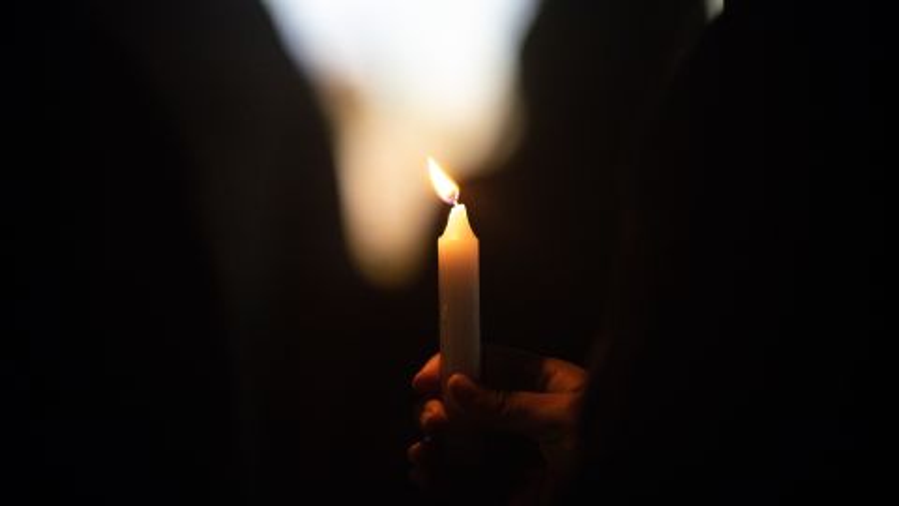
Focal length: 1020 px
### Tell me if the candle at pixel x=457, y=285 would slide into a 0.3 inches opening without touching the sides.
No.

